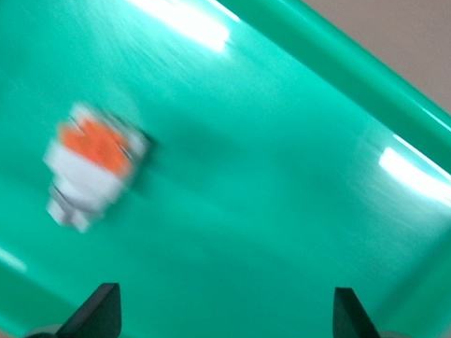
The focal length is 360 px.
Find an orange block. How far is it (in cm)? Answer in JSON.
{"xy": [93, 168], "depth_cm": 18.7}
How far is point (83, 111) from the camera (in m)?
0.186
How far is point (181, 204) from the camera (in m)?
0.224
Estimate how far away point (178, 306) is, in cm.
24.3
